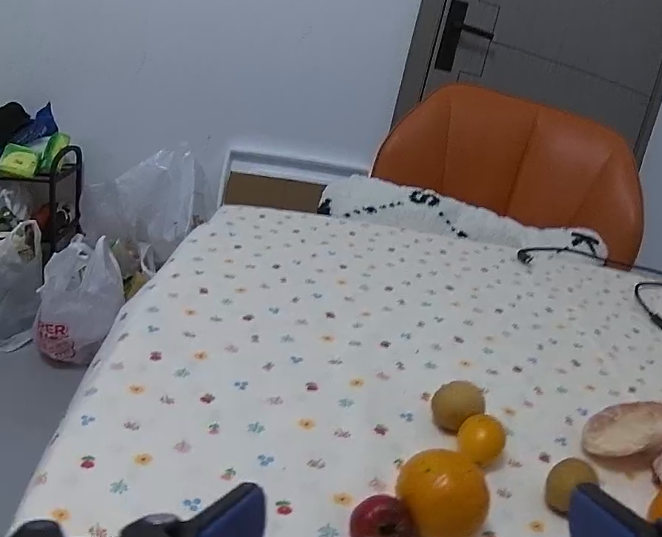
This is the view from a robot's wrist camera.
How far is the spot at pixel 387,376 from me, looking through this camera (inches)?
12 in
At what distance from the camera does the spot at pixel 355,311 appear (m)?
0.39 m
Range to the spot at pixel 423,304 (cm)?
41 cm
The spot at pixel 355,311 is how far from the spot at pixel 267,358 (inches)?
4 in
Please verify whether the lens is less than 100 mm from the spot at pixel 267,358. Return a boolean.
false
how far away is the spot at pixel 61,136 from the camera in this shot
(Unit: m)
1.61 m
